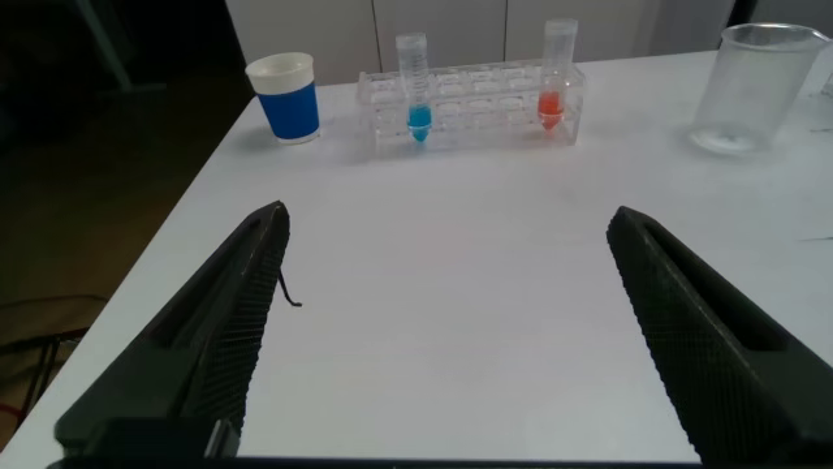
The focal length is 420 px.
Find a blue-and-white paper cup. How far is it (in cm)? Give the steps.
Pixel: (281, 77)
Edge pixels: (278, 53), (287, 143)
Size in pixels = sqrt((287 - 278)**2 + (143 - 53)**2) = 90 px
True size ~ 10.7 cm
Distance = focal length * true size / size in pixels = 420 * 10.7 / 90 = 49.9 cm
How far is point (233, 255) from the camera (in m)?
0.094
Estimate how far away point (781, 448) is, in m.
0.060
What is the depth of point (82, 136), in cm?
242.6
